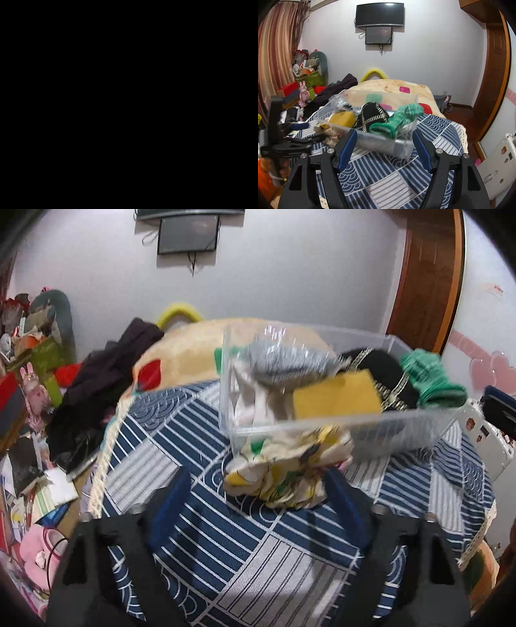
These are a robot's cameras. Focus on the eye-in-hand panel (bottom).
what is distance of the spot at pixel (89, 425) to the camera
In inches, please.
Answer: Approximately 17.3 inches.
In this photo, does the yellow sponge at (335, 395) lie less than 9 inches from the point the shot was taken from? (yes/no)
Answer: Yes.
Please estimate how far the crumpled yellow-patterned cloth at (284, 476) lies from the yellow sponge at (335, 395). In inches, please.
Answer: Approximately 2.7 inches.
How far is the spot at pixel (372, 282) from the spot at pixel (170, 447)? In inches, please.
Answer: Approximately 88.4 inches.
Find the depth of the crumpled yellow-patterned cloth at (284, 476). In inches, please.
Answer: Approximately 5.0 inches.
What's the depth to the spot at pixel (167, 474)? In inches, please.
Answer: Approximately 6.2 inches.
The spot at pixel (209, 549) and the spot at pixel (356, 281): distance? In inches, please.
Answer: Approximately 83.1 inches.
depth of the spot at pixel (209, 549)
In inches, please.
Answer: Approximately 4.7 inches.
